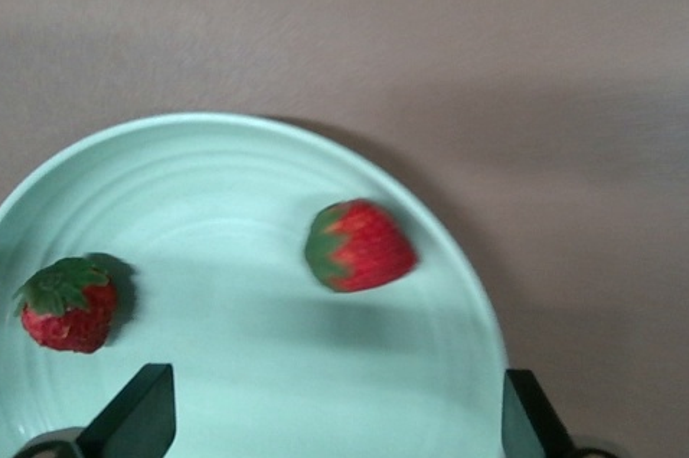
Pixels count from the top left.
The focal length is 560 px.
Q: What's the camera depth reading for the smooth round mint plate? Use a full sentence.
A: The smooth round mint plate lies at roughly 21.1 cm from the camera.
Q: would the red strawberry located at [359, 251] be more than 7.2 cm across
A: No.
